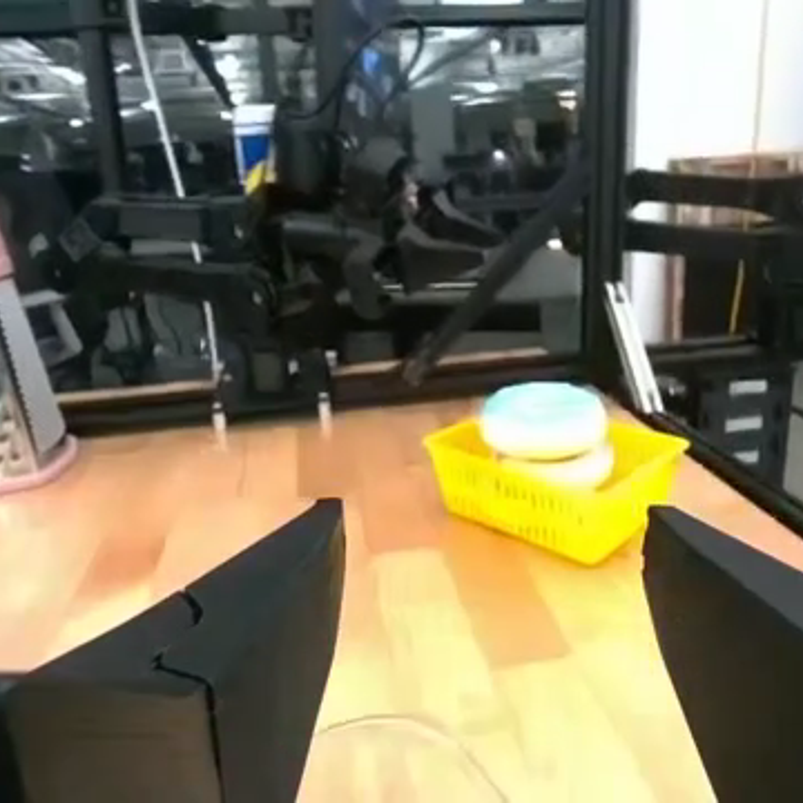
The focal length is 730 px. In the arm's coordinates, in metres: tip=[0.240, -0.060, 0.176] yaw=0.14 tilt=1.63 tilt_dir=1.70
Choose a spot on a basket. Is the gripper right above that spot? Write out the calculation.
Basket: at (554, 478)
Where the gripper would land: below the image
Offset right in the image ≈ 0.068 m
Offset up in the image ≈ 0.328 m
Image right, in the arm's axes = (cos(yaw), sin(yaw)) = (cos(0.14), sin(0.14)) = (0.990, 0.140)
Image up, in the arm's axes = (-sin(yaw), cos(yaw)) = (-0.140, 0.990)
Move = offset right × image right + offset up × image up = 0.068 × (0.990, 0.140) + 0.328 × (-0.140, 0.990) = (0.021, 0.334) m
Target = tip + move = (0.240, -0.060) + (0.021, 0.334) = (0.261, 0.274) m
Length of the move = √(0.021² + 0.334²) = 0.335 m
Lined up (within 0.02 m)? 0.335 ≥ 0.02, so no
